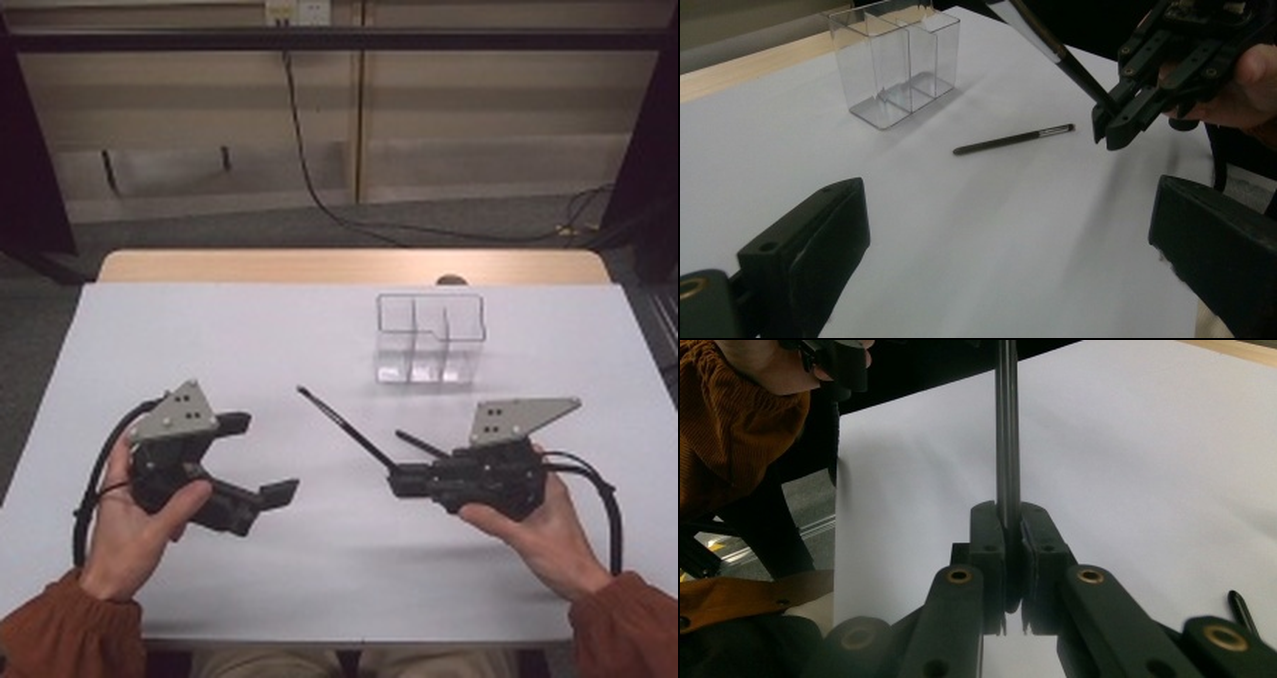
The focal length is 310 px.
Between pixel (698, 252) and the container @ (892, 63), the object deeper in the scene is the container @ (892, 63).
Pixel (899, 143) sits 12.3 in from the camera.
The z-distance from the camera to pixel (752, 177) is 10.3 in.
From the viewpoint of this photo, pixel (1238, 47) is 7.0 in away.
Of pixel (940, 165) and pixel (1009, 92), the camera is farther from pixel (1009, 92).
The camera sees pixel (1058, 246) at a depth of 9.8 in.
distance from the container @ (892, 63) to pixel (940, 165) is roughly 4.1 in
Measured point to point, pixel (1058, 246) and pixel (899, 143) are 7.2 in apart.
